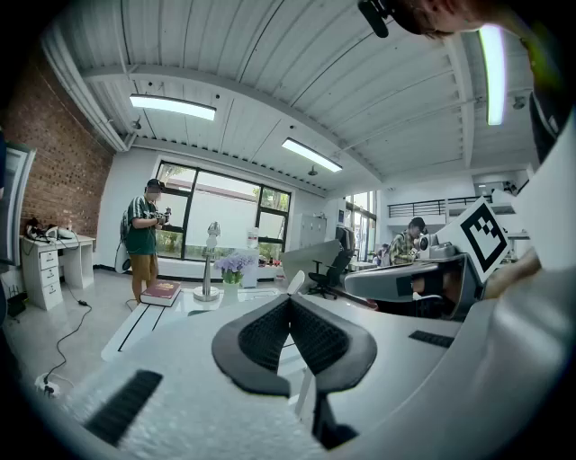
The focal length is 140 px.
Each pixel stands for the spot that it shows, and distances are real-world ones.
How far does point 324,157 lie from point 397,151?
1411mm

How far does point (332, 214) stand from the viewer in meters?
4.328

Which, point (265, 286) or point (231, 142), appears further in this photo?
point (265, 286)

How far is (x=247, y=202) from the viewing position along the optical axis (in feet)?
11.160

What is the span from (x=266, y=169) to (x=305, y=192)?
4.389ft

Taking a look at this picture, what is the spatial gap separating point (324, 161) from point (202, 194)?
8.946 feet

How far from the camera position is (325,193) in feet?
14.006

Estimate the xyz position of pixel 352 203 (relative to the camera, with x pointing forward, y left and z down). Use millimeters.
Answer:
(4755, -2397, -913)

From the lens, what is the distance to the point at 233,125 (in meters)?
1.851

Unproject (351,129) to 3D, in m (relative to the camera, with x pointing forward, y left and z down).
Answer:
(1.707, -0.971, -1.509)

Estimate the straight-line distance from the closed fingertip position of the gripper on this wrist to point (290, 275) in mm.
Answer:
2808

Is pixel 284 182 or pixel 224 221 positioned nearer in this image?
pixel 224 221

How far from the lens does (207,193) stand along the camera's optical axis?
2881 mm

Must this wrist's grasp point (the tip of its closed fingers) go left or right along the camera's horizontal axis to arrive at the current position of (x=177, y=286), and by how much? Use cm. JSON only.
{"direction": "left", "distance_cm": 61.6}

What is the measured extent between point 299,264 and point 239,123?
2936mm

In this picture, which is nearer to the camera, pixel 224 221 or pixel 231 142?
pixel 231 142

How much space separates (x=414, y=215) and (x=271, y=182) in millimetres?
4794

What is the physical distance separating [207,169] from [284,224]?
8.200 ft

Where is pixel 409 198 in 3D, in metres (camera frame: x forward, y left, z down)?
(3.774, -4.225, -1.044)

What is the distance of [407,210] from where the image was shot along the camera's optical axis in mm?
3839

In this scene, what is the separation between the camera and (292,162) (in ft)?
9.597

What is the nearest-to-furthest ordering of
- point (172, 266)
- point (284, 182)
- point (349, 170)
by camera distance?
point (172, 266) < point (349, 170) < point (284, 182)

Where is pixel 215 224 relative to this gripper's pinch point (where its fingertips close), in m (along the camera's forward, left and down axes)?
(0.488, 0.350, -0.071)

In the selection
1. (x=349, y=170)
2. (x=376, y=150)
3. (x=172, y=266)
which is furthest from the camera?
(x=349, y=170)

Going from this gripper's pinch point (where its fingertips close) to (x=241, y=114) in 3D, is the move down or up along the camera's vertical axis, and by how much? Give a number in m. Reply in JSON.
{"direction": "up", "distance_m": 1.756}

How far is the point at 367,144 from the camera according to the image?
6.322ft

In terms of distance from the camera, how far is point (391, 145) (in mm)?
1778
